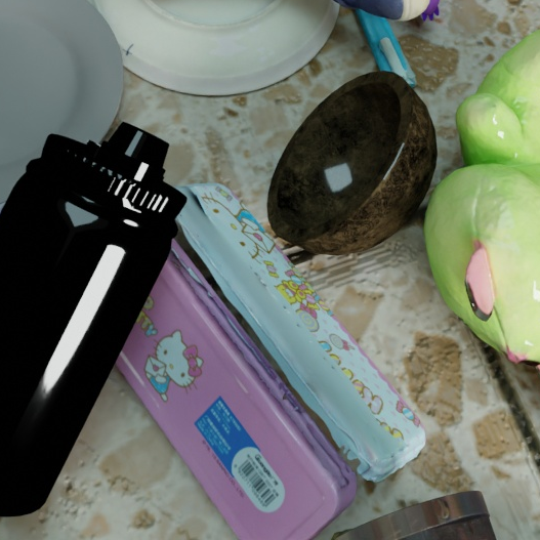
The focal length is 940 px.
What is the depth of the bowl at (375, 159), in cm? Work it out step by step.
Edges: (353, 78), (353, 253)
Physical size ~ 10.8 cm
Apparent size = 253 - 78 = 175 px
Distance = focal length * physical size / apparent size = 940 * 10.8 / 175 = 58.0 cm
